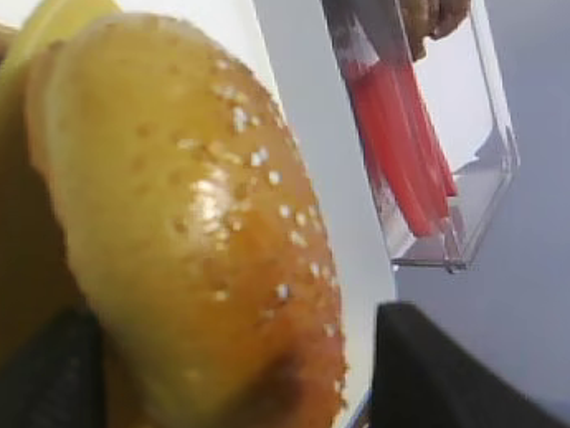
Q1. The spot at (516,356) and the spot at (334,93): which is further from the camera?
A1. The spot at (516,356) is deeper.

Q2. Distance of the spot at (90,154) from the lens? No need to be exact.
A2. Looks like 0.11 m.

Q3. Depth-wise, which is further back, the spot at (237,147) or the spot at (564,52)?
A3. The spot at (564,52) is the farther one.

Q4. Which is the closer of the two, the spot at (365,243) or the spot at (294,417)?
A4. The spot at (294,417) is closer to the camera.

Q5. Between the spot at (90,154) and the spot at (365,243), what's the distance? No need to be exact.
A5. About 0.23 m.

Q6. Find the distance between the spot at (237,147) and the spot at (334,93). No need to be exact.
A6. My estimate is 0.20 m.

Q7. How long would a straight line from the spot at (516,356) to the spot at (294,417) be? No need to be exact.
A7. roughly 1.74 m

